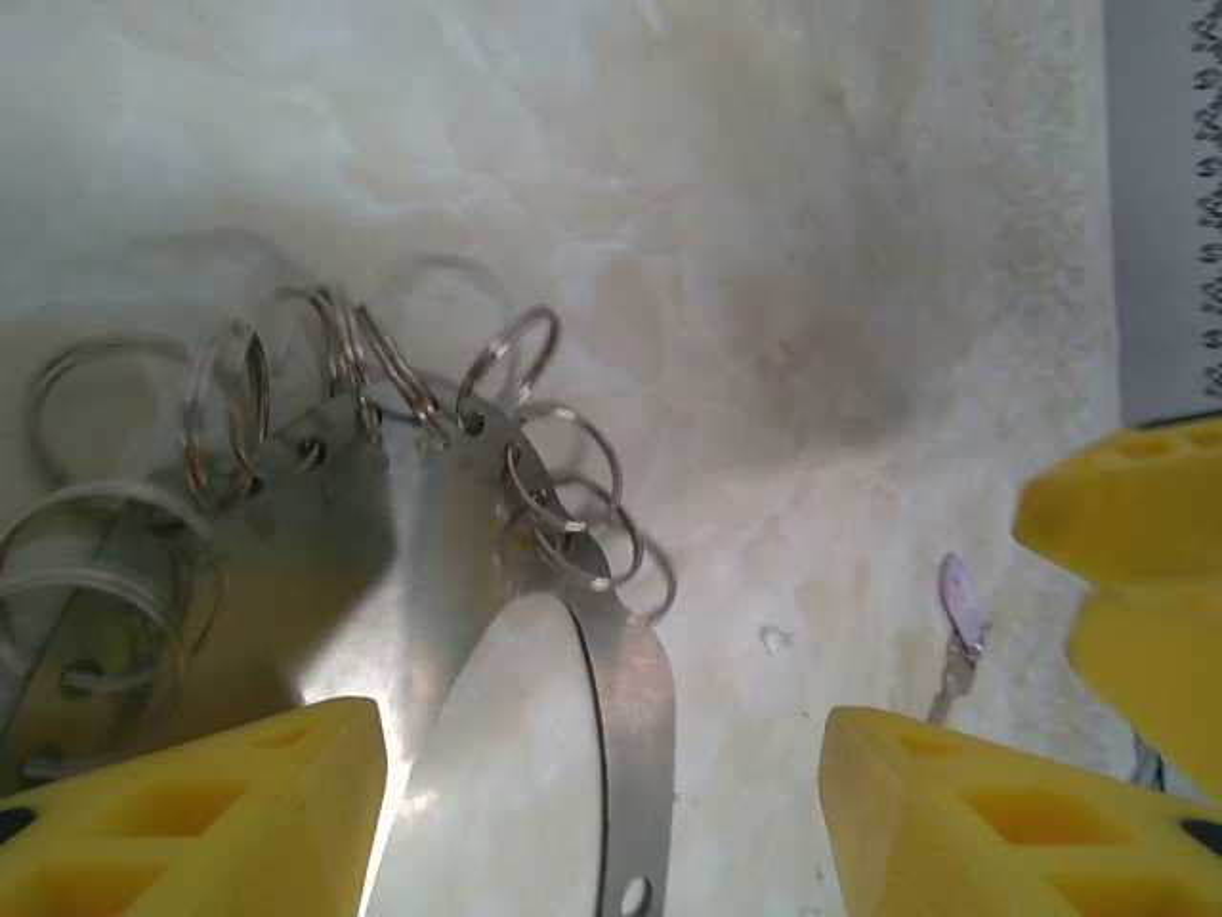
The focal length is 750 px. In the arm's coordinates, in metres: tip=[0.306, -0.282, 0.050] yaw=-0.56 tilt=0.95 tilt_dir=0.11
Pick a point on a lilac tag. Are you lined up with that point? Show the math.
Lilac tag: pixel (957, 591)
Going straight down, the gripper lands at: (438, 693)
Offset right in the picture ~ 0.225 m
Offset up in the picture ~ 0.001 m
Picture right, in the arm's axes = (cos(yaw), sin(yaw)) = (cos(-0.56), sin(-0.56)) = (0.847, -0.531)
Picture up, in the arm's axes = (-sin(yaw), cos(yaw)) = (0.531, 0.847)
Move = offset right * picture right + offset up * picture up = 0.225 * (0.847, -0.531) + 0.001 * (0.531, 0.847) = (0.191, -0.119) m
Goal = tip + move = (0.306, -0.282) + (0.191, -0.119) = (0.497, -0.401) m
Length of the move = sqrt(0.191**2 + (-0.119)**2) = 0.225 m
Lined up (within 0.02 m)? 0.225 >= 0.02, so no
